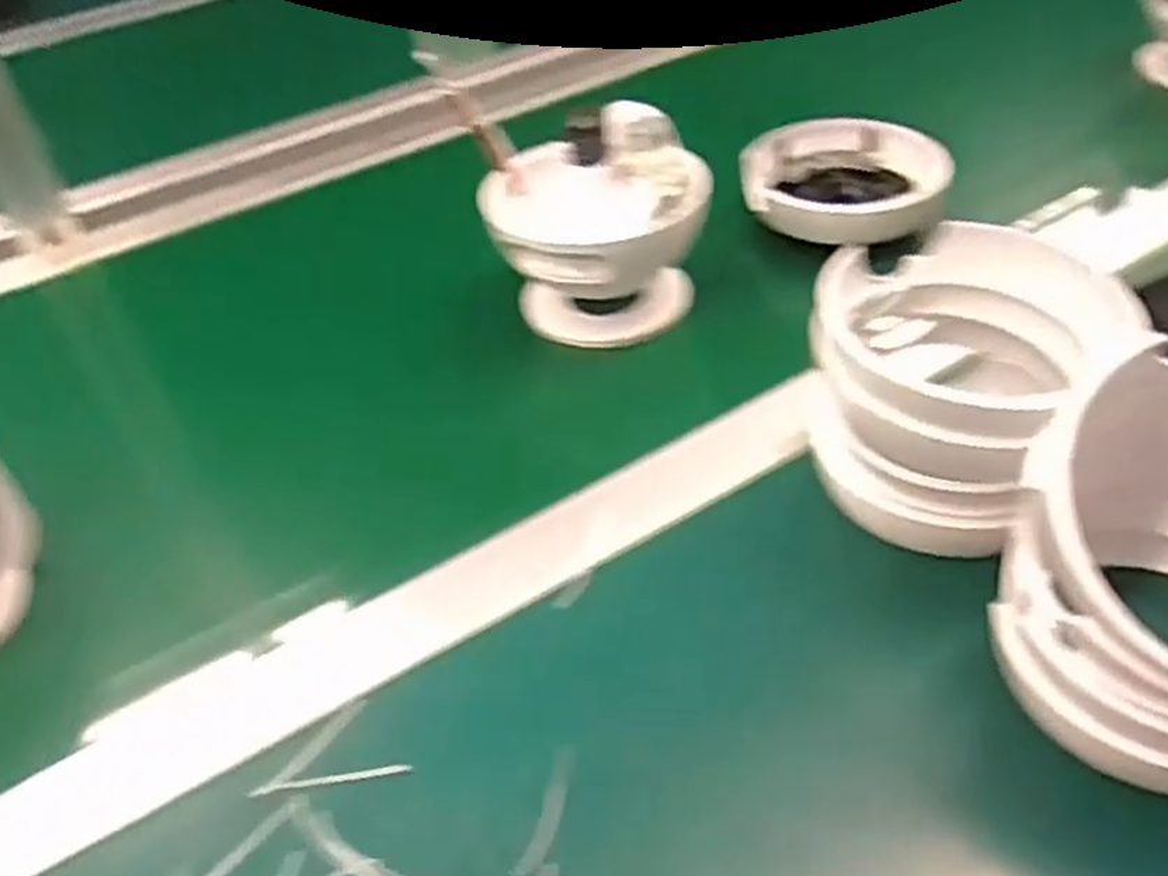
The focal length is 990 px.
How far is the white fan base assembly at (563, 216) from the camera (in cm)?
57.0
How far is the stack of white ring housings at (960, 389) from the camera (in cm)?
42.7
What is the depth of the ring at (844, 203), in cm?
61.7
